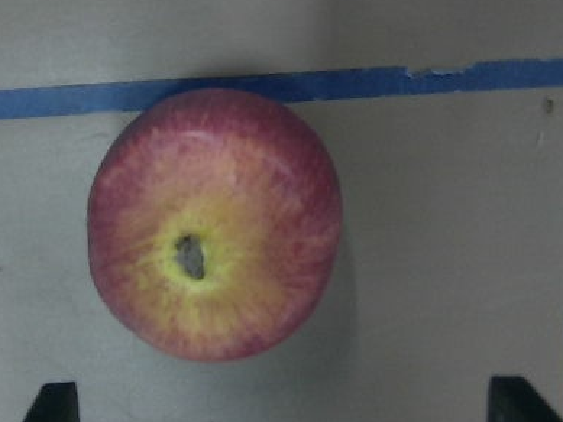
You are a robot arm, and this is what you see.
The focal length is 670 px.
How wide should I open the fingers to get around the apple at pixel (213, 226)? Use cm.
approximately 6.8 cm

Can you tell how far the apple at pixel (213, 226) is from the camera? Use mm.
approximately 175 mm

